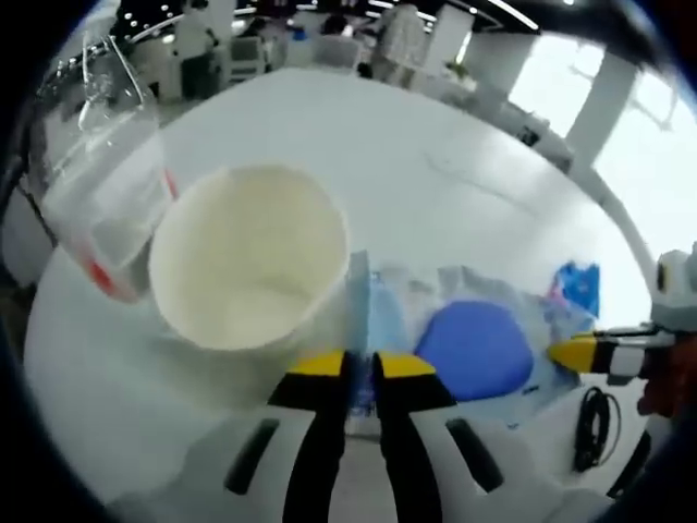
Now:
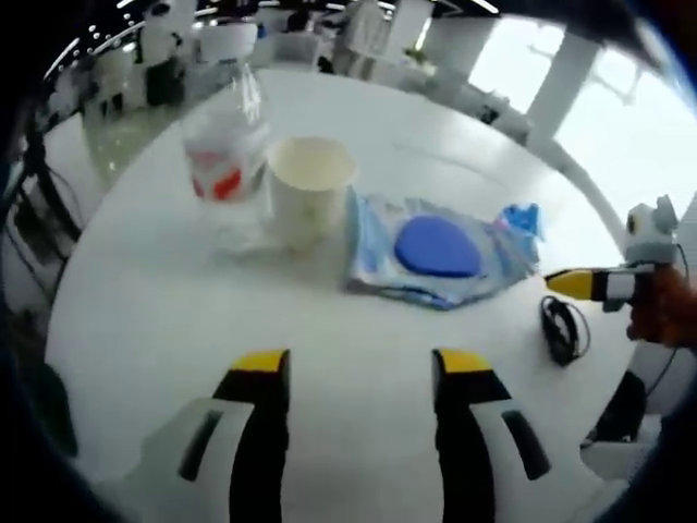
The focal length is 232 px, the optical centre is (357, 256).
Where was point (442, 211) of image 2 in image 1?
[493, 285]
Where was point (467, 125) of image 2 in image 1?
[508, 148]
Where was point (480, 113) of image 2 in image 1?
[521, 134]
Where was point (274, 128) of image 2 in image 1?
[276, 135]
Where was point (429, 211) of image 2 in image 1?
[474, 291]
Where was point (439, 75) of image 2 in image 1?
[480, 91]
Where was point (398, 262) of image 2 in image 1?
hidden
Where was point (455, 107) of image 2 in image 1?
[496, 125]
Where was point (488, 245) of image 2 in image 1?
[543, 337]
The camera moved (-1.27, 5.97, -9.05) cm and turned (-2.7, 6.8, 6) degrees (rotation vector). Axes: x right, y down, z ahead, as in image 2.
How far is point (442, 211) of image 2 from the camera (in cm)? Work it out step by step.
Same point in image 1: (493, 285)
Lens distortion: too large to triangulate
Estimated depth ≈ 26.7 cm
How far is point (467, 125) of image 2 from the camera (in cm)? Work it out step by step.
Same point in image 1: (508, 148)
Lens distortion: too large to triangulate
Estimated depth ≈ 70.3 cm
